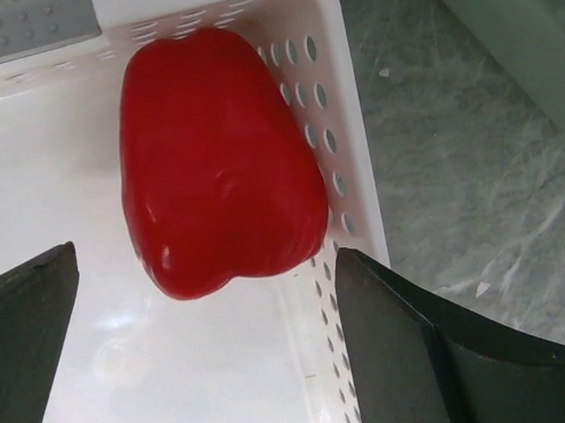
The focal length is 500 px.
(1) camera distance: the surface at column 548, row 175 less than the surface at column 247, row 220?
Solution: No
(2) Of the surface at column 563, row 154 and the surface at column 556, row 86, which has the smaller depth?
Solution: surface at column 556, row 86
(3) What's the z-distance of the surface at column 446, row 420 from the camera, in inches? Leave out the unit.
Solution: 3.1
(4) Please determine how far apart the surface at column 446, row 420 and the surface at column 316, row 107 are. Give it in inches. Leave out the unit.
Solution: 4.3
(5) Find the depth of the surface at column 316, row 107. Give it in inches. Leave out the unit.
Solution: 6.4
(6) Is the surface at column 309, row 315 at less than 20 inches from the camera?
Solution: Yes
